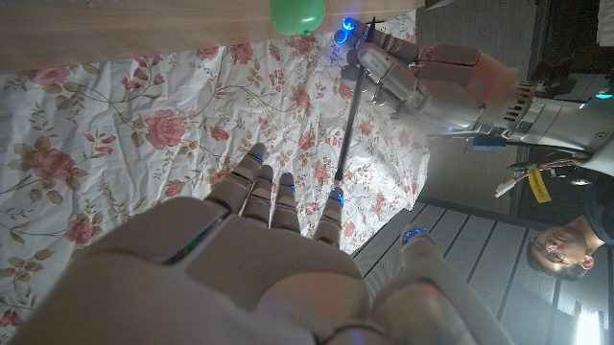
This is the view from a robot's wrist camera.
Query: Tell which is farther away: the surface at (498,33) or the surface at (107,25).
Result: the surface at (498,33)
Query: From this vantage point, how far off is the surface at (293,62)? Measure in centimetres. Round it.
Result: roughly 66 centimetres
Query: From this vantage point, how far off is the surface at (509,252)? Measure in centimetres. Round it.
Result: roughly 170 centimetres
Query: is the surface at (534,218) more distant from the lens than the surface at (366,234)
Result: yes
Query: the camera and the surface at (200,70) more than 100 centimetres apart?
Result: no
Query: How far do you reckon the surface at (534,218) is from the surface at (366,234)? Measure in centimetres. Round it.
Result: roughly 183 centimetres
